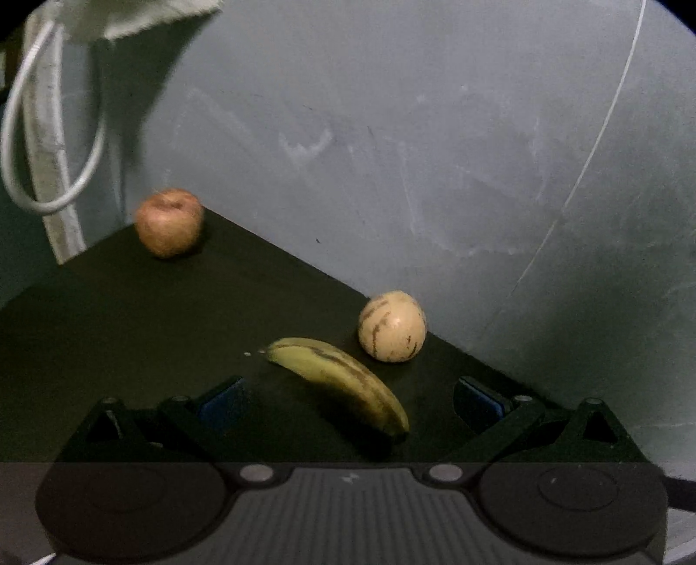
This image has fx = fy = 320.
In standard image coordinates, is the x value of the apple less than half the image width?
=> yes
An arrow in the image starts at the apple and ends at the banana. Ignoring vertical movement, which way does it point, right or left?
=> right
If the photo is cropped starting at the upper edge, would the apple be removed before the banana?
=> yes
